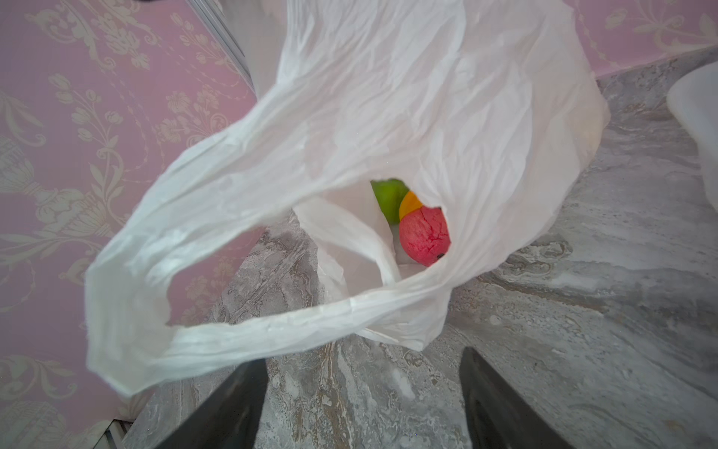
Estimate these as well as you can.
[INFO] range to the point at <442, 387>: 24.6 centimetres
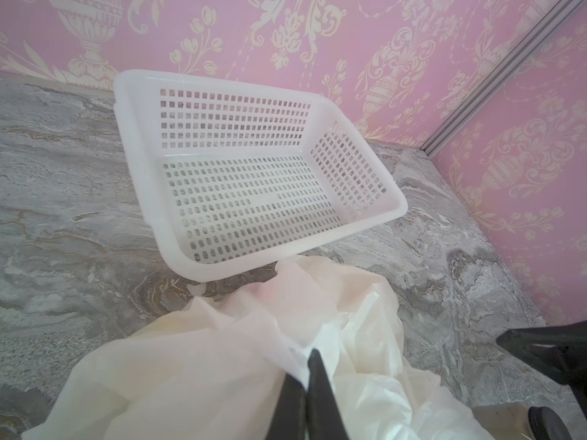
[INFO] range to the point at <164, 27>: 39.3 centimetres
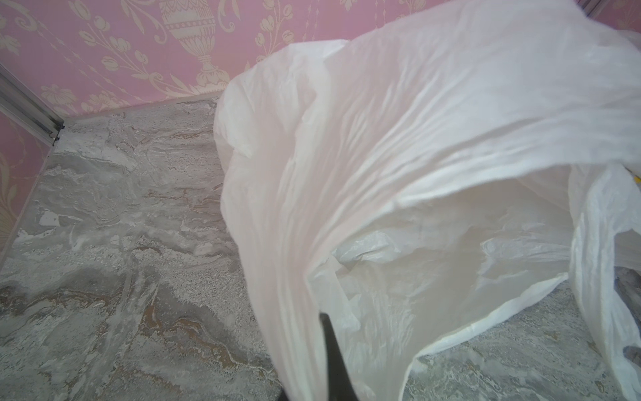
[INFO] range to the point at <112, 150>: 38.3 centimetres
